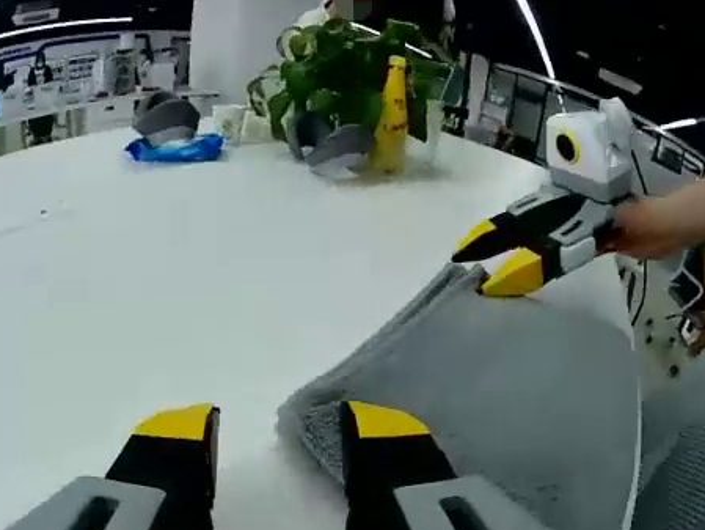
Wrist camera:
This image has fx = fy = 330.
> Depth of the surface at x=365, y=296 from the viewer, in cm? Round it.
~25 cm
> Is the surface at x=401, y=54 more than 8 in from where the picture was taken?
yes
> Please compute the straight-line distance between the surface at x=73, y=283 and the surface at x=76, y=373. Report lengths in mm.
~97 mm
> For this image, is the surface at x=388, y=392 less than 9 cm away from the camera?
no
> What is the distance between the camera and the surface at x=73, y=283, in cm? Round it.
~18 cm
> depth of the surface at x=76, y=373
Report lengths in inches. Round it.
~5 in
